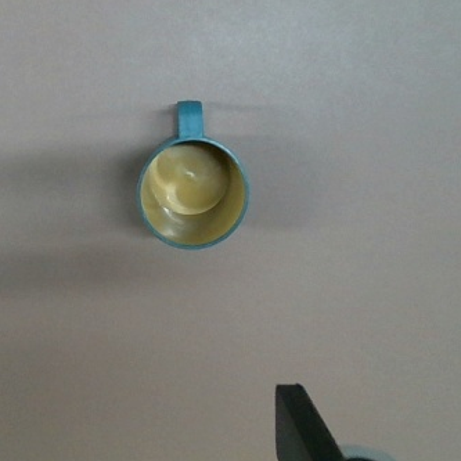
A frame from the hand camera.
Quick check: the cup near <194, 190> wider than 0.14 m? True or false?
false
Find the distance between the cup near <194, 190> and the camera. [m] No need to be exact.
0.47 m, roughly.
